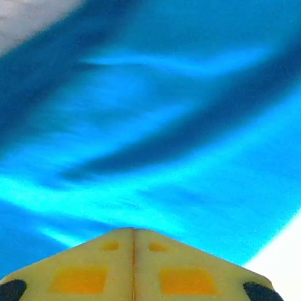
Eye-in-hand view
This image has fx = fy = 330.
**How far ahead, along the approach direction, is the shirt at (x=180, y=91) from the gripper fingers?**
The shirt at (x=180, y=91) is 6.4 centimeters ahead.

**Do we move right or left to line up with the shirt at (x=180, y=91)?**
I'm going with right.

